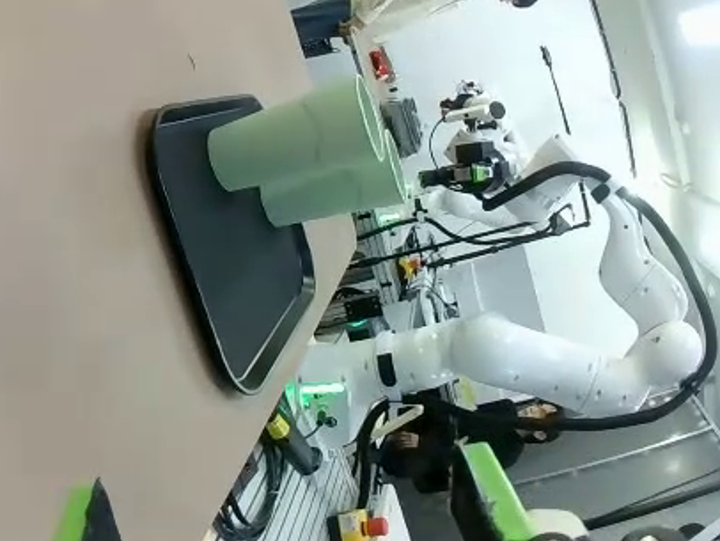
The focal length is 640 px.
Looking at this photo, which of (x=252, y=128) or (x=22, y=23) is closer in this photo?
(x=22, y=23)

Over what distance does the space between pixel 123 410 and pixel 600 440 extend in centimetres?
419.0

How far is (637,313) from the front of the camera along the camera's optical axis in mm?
1072

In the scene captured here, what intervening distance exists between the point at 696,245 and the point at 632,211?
310.2 centimetres

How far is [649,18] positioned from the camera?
357.4 cm

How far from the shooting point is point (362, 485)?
4.401ft

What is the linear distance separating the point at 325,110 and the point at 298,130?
3.1cm

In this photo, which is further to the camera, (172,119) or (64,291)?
(172,119)

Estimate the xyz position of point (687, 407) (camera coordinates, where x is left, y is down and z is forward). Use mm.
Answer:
(-2233, 939, 3939)

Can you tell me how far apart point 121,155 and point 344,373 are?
71.3 cm

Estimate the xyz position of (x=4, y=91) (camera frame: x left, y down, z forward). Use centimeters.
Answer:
(20.3, -10.2, 32.0)

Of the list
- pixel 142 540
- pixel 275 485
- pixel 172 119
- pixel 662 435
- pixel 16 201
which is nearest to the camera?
pixel 16 201

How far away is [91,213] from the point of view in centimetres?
39.1

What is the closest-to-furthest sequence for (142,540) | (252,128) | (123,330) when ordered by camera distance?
(142,540) → (123,330) → (252,128)

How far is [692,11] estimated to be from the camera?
2986mm

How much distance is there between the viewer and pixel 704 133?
3265 mm

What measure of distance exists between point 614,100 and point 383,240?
177.2cm

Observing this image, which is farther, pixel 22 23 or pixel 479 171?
pixel 479 171

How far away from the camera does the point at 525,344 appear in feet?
3.345

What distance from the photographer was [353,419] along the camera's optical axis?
44.04 inches

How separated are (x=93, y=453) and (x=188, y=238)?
0.728ft

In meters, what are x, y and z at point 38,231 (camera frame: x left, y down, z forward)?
(0.182, -0.021, 0.333)

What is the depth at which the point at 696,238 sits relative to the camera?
368.9 cm
